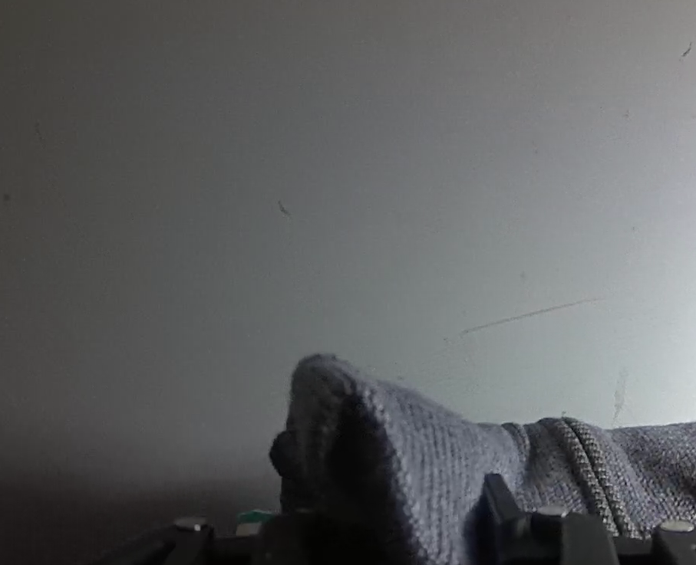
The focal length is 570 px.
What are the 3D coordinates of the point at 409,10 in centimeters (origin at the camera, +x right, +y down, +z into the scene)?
(2.5, -13.0, 24.8)

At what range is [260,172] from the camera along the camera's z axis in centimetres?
27.9

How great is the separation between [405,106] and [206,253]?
4.94 inches

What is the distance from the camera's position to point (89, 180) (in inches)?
10.91

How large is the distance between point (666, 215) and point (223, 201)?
0.243m

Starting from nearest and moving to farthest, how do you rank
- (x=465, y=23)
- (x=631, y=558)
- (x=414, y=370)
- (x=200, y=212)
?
(x=631, y=558) < (x=465, y=23) < (x=200, y=212) < (x=414, y=370)

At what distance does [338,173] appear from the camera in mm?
280

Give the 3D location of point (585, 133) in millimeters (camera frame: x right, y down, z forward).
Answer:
(120, -80, 271)

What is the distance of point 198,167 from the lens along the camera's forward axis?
27.7 cm

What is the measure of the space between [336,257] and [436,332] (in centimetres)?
7.1

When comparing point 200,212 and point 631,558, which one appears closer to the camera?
point 631,558

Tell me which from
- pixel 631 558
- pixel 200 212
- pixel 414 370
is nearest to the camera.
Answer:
pixel 631 558

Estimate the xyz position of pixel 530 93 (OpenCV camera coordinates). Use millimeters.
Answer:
(88, -97, 263)

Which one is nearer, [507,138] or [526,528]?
[526,528]

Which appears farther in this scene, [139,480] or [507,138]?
[139,480]

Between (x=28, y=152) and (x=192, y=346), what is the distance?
14.6 cm

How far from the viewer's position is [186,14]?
9.71 inches

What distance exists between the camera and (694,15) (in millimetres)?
240

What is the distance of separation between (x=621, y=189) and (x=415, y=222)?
0.116m

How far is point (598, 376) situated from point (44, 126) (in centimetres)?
35.6

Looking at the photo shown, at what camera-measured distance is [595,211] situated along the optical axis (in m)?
0.288

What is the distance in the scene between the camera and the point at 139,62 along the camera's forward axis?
0.255 m

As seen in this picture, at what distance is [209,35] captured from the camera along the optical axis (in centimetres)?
25.1
